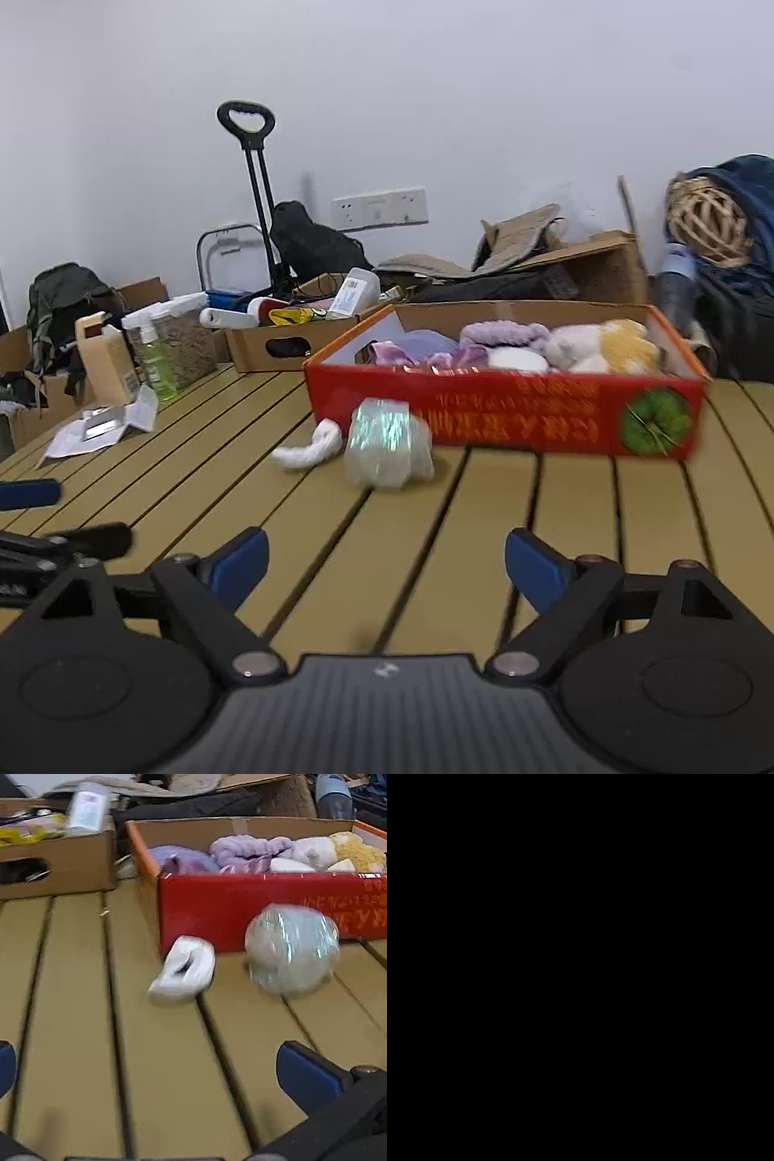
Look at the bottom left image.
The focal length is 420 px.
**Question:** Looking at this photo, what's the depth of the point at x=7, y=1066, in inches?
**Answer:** 4.9 inches.

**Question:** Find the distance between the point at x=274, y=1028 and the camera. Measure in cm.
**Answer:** It's about 26.4 centimetres away.

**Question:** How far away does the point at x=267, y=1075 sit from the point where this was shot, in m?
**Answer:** It's about 0.228 metres away.

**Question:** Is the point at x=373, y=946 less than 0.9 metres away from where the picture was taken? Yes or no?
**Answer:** Yes

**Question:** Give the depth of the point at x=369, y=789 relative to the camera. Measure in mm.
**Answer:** 885 millimetres or so.

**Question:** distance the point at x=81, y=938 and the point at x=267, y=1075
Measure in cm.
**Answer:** I'd say 21.7 centimetres.

